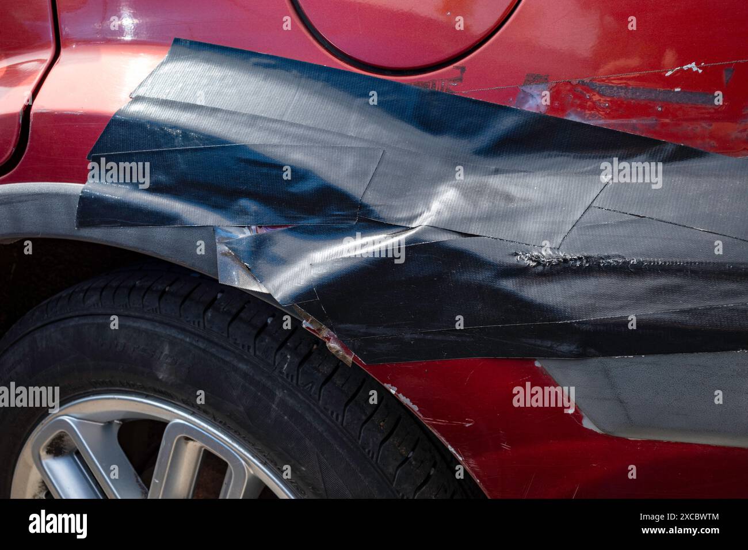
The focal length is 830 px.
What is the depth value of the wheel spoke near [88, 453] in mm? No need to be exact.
1063 mm

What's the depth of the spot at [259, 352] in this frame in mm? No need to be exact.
965 mm

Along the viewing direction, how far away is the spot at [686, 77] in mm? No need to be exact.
885 mm

